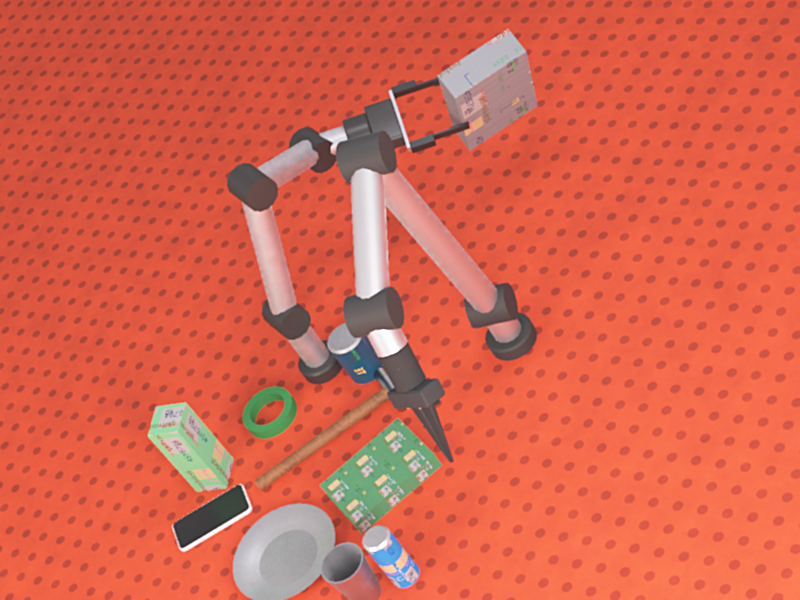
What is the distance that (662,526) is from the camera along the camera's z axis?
12.087 feet

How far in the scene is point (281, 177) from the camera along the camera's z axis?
401.9cm

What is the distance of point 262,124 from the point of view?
4836 mm

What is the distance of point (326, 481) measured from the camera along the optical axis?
4.031 m

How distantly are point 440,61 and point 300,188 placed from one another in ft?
1.365

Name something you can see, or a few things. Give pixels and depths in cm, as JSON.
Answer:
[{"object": "plate", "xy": [283, 552], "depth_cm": 401.1}, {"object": "phone", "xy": [211, 517], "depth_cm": 413.9}]

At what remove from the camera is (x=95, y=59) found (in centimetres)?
527.4

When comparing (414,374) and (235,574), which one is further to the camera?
(235,574)

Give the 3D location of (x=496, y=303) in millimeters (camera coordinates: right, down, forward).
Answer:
(177, 6, 3977)

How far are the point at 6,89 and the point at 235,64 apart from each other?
2.245 ft

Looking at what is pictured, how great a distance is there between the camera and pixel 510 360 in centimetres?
406.5

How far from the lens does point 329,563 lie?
3.832 m

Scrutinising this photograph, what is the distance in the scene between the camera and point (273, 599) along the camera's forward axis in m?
3.926

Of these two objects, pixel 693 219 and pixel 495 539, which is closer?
pixel 495 539

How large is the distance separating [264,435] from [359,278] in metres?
0.728

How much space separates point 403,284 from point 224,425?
0.453 m

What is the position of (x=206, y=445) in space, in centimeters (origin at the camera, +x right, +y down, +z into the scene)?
(-37.0, 27.8, 413.6)

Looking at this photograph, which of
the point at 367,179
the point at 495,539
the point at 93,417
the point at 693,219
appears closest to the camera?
the point at 367,179
